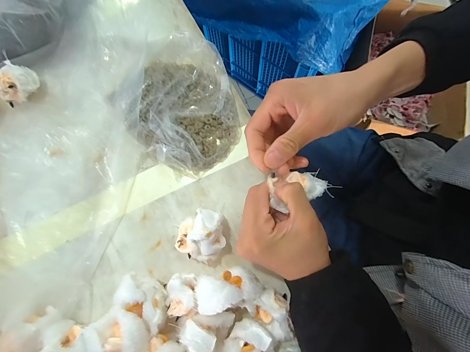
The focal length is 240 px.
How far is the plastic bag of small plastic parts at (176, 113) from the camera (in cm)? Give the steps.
Edge pixels: (182, 33), (183, 173)
Actual span ≈ 19.3 cm
Span in pixels = √((183 − 182)² + (173 − 33)²) = 140 px
Distance from the camera = focal length × actual span ÷ span in pixels = 240 × 19.3 ÷ 140 = 33.1 cm
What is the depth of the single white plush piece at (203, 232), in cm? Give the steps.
Edge pixels: (206, 209), (206, 263)
Actual span ≈ 6.4 cm
Span in pixels = 263 − 209 = 54 px
Distance from the camera = focal length × actual span ÷ span in pixels = 240 × 6.4 ÷ 54 = 28.4 cm
